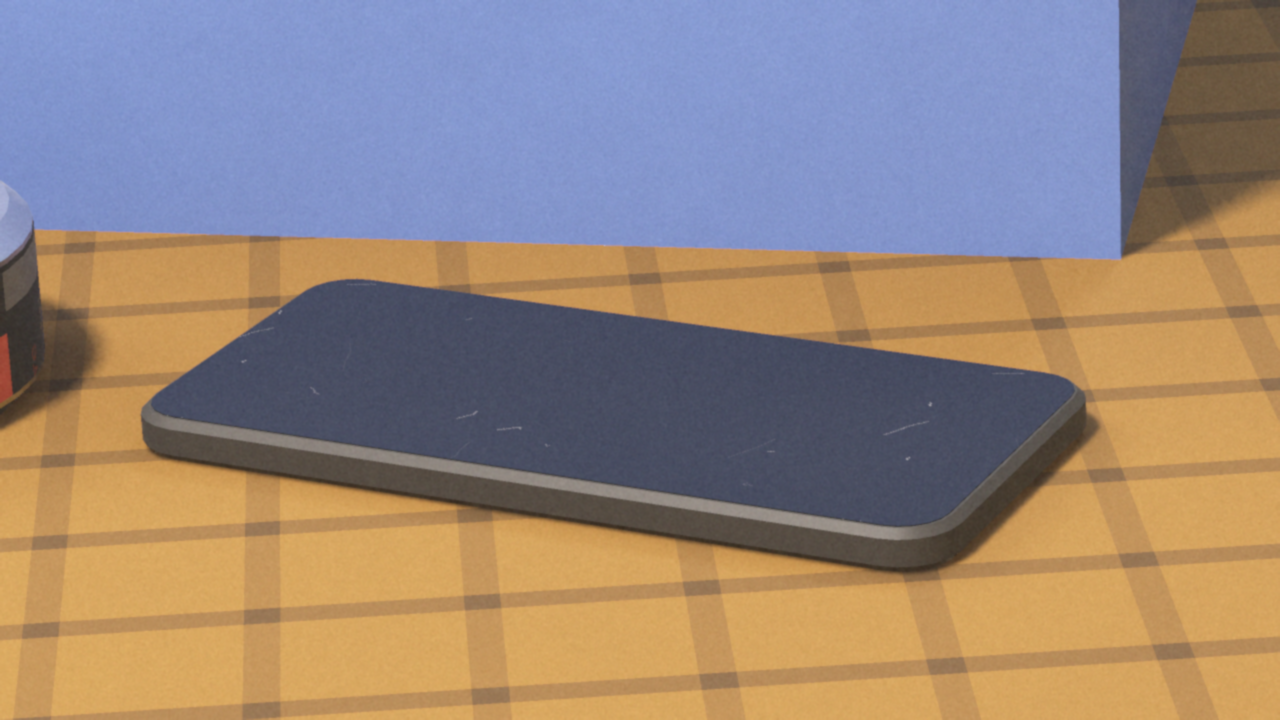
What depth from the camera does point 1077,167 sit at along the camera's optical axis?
3.306ft

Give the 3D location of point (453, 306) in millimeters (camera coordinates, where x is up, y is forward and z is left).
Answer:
(10, 981, 35)

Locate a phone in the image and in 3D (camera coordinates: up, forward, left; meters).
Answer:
(623, 422), at (-0.011, 0.925, 0.003)

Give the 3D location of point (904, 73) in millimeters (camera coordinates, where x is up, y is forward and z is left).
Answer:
(55, 1007, -51)

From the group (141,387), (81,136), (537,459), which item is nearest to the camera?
(537,459)

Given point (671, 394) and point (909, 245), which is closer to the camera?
point (671, 394)

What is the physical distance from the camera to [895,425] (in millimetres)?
918

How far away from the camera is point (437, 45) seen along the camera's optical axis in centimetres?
102.3

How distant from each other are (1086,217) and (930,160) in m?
0.032

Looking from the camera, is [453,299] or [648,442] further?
[453,299]

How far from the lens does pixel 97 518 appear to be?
916mm

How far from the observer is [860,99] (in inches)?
39.80

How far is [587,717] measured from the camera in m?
0.833

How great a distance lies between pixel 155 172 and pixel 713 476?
190 mm

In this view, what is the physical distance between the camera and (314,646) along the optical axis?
33.94 inches

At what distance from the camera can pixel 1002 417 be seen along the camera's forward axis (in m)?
0.920

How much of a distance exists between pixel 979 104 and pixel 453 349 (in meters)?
0.119

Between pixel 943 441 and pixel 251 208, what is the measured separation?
0.191 m
